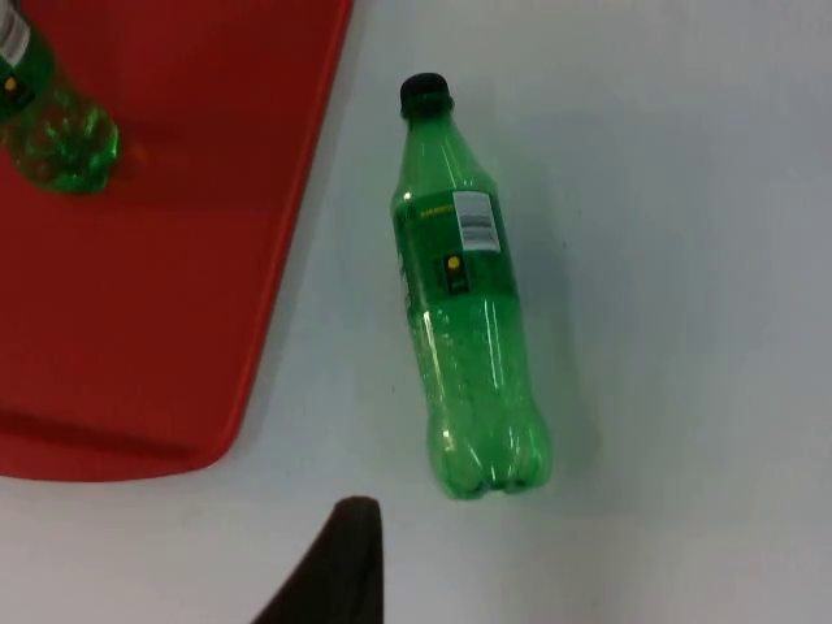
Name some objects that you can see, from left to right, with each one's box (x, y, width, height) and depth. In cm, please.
1. red tray: [0, 0, 351, 481], 47.0 cm
2. green plastic bottle: [0, 0, 118, 192], 43.9 cm
3. green plastic bottle: [391, 74, 160, 425], 39.1 cm

